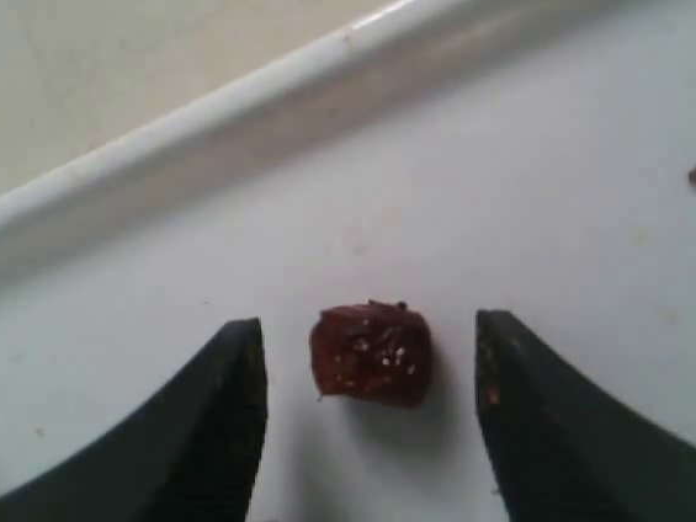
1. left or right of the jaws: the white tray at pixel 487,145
right
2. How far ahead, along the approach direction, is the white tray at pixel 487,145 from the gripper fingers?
around 0.8 in
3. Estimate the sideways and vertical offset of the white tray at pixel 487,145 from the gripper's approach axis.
right 1.0 in, then up 1.5 in
